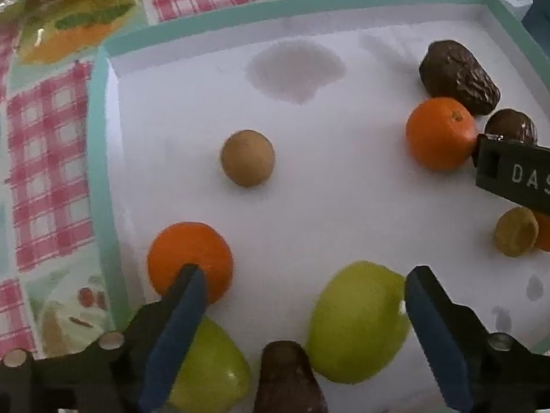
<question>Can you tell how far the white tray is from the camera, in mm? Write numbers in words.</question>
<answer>one hundred ninety-two millimetres</answer>
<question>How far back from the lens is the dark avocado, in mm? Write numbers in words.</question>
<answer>one hundred eleven millimetres</answer>
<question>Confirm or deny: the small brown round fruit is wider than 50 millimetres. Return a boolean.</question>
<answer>false</answer>
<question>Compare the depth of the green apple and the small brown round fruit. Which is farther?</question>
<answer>the small brown round fruit</answer>
